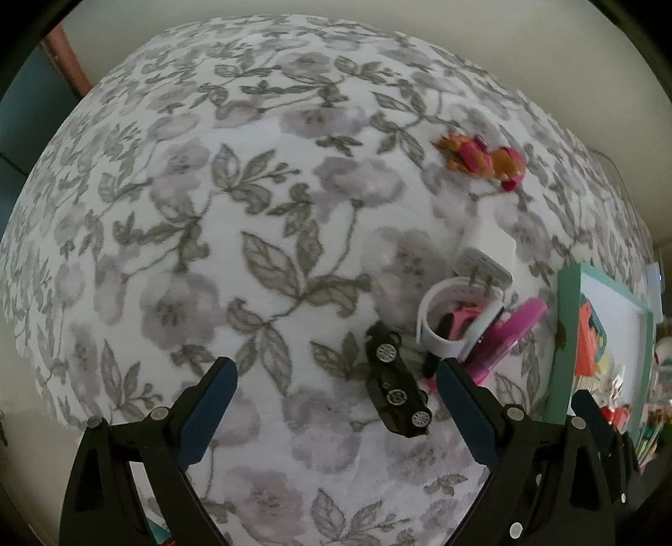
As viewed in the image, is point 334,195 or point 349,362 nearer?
point 349,362

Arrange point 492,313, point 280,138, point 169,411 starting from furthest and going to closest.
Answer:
point 280,138 > point 492,313 > point 169,411

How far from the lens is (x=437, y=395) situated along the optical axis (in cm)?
15.7

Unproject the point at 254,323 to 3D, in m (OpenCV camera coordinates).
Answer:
(-0.052, 0.023, 0.160)

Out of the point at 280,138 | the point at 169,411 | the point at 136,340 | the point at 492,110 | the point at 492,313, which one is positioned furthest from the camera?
the point at 492,110

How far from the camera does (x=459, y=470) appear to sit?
14.6 cm

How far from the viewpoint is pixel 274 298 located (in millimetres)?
164

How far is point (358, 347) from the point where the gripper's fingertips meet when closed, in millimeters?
34

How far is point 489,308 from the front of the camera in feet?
0.432

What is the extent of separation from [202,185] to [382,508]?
11.28 inches

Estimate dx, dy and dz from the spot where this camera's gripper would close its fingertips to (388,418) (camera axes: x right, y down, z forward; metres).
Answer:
(0.031, 0.040, 0.002)

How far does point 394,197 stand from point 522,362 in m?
0.169

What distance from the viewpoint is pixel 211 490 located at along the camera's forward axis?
0.434 ft

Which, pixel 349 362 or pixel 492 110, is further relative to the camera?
pixel 492 110

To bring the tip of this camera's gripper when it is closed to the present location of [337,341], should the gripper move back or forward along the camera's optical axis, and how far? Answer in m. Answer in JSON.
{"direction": "forward", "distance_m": 0.030}

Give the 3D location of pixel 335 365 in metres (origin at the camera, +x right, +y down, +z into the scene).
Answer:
(0.001, 0.048, 0.158)

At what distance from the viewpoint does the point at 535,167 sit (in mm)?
202

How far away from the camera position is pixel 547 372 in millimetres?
162

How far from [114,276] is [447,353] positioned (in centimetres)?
25.6

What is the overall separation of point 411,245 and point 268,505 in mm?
219

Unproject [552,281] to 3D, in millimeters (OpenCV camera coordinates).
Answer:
(203, -7, 178)

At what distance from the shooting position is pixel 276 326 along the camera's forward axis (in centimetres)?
16.1

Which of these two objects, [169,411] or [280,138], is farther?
[280,138]

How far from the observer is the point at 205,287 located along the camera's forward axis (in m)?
0.162

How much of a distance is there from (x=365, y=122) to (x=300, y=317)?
177 mm

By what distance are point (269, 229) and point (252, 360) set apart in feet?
0.290

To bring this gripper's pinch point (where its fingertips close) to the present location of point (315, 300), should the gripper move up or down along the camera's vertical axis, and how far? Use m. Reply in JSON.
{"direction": "up", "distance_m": 0.027}
